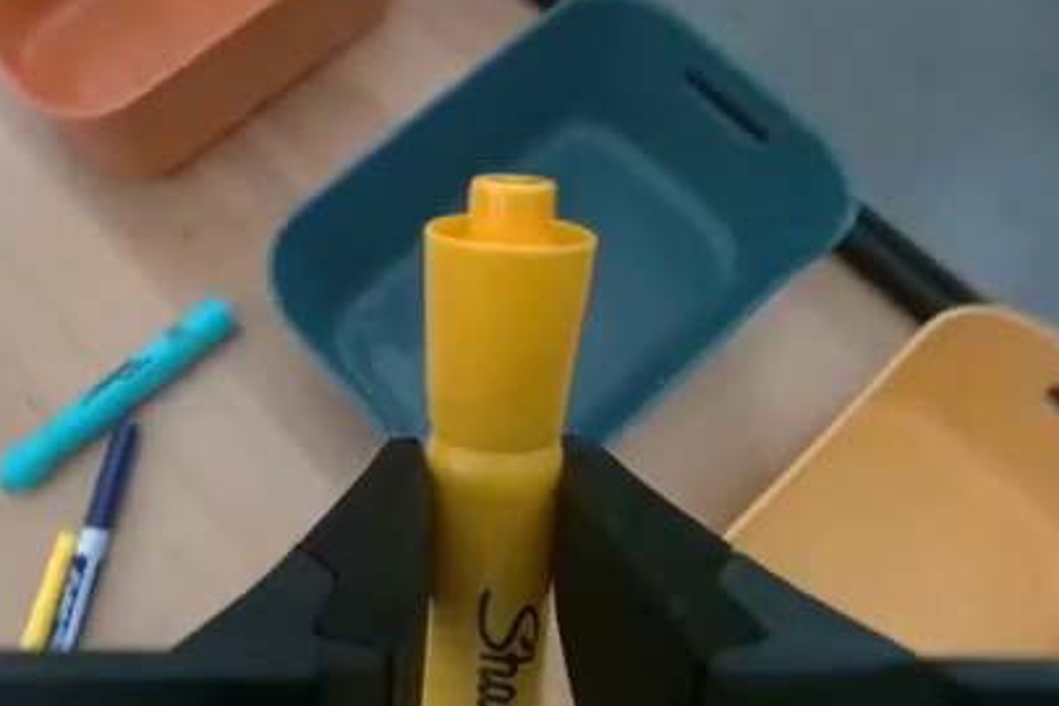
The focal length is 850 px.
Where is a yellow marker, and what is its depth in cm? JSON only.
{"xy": [508, 260], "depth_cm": 8.9}
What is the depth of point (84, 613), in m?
0.350
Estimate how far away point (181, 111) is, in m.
0.368
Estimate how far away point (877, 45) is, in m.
1.451
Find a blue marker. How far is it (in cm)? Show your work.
Location: (200, 330)
Edge pixels: (2, 484), (228, 306)
Apparent span = √((228 - 2)² + (484 - 306)²) = 288 px
Physical span ≈ 12.0 cm
Distance from the camera = focal length × physical span / apparent span = 850 × 12.0 / 288 = 35.4 cm
